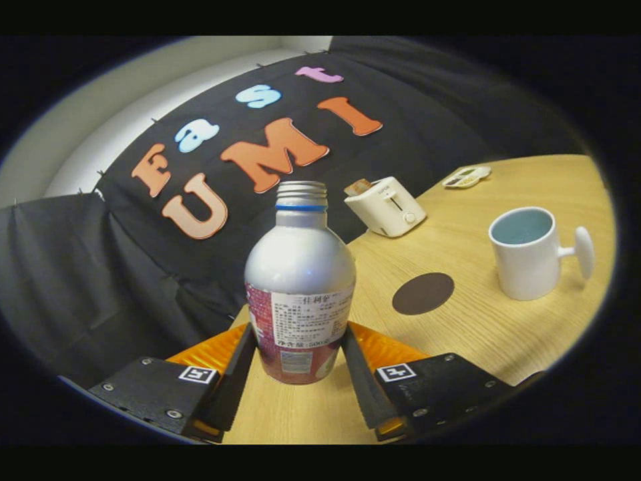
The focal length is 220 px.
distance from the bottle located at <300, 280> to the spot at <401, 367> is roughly 6.4 cm
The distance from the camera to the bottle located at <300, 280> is 9.5 cm.
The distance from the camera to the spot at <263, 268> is 9.9 cm.
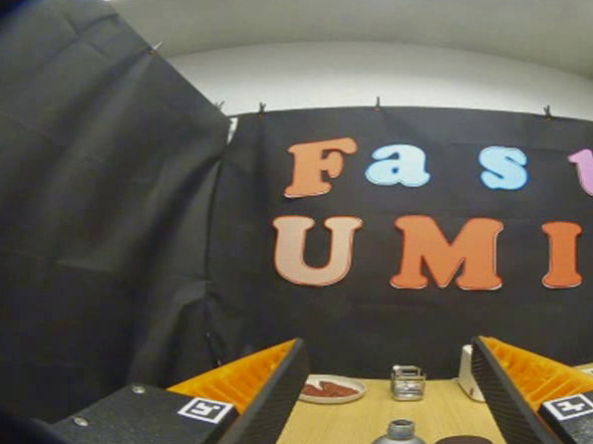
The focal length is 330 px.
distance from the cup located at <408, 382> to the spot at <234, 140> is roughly 107.5 cm
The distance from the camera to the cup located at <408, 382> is 66.1 cm.
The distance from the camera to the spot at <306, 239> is 105.1 cm.
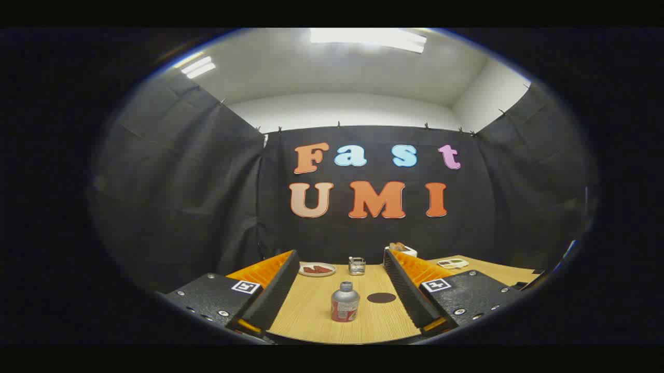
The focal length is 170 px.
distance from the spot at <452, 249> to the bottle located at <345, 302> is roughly 94.1 cm
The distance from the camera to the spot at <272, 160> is 111.7 cm.
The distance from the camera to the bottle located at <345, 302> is 33.6 cm.
